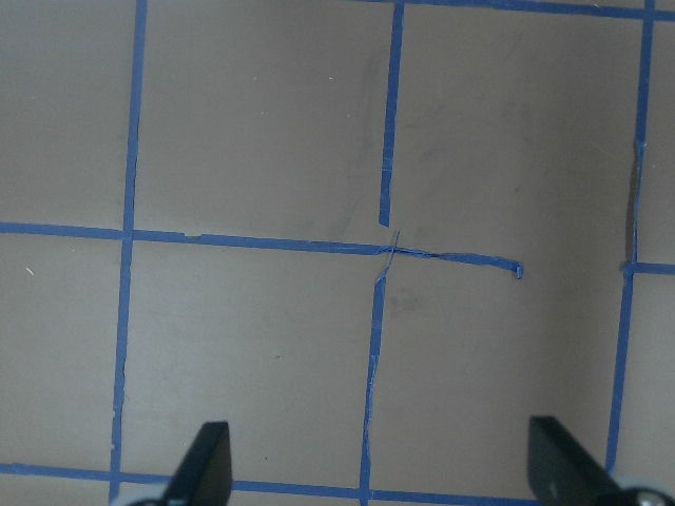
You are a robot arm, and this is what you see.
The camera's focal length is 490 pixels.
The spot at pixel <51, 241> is 0.0 in above the work surface.
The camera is 18.1 in above the work surface.
